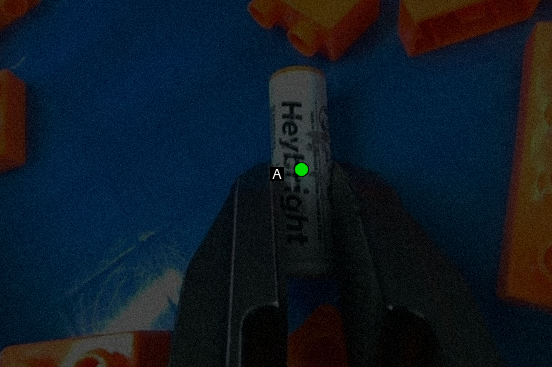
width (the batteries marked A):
1.2 centimetres
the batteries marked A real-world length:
4.8 centimetres
